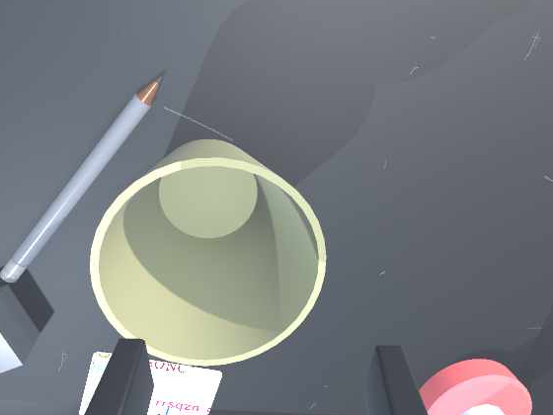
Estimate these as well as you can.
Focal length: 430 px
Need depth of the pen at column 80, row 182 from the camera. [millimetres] 226 millimetres
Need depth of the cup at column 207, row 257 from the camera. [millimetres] 238 millimetres
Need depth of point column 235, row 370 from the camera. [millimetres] 298 millimetres
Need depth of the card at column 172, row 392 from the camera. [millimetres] 295 millimetres
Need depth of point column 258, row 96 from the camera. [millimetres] 234 millimetres
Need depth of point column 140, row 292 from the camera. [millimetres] 186 millimetres
